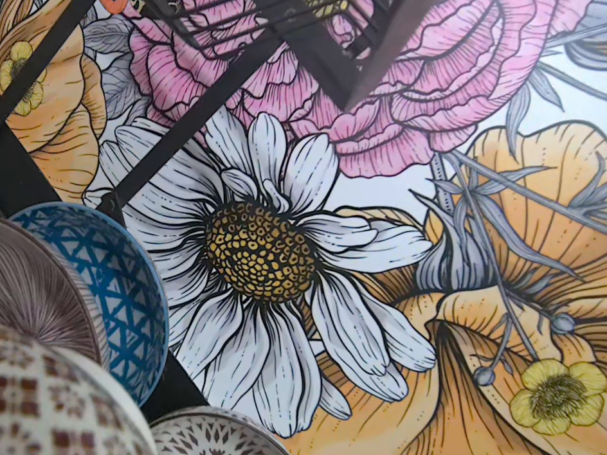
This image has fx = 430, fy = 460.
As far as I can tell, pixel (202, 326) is 40.7 centimetres from the camera.
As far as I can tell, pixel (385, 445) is 41.2 centimetres from the camera.
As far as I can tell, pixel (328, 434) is 41.3 centimetres from the camera.
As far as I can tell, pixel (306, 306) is 40.1 centimetres from the camera.
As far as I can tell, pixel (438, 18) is 37.9 centimetres from the camera.
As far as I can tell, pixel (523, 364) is 40.2 centimetres from the camera.
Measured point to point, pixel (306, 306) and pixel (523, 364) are 16.8 centimetres apart.
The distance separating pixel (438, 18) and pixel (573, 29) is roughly 8.4 centimetres.
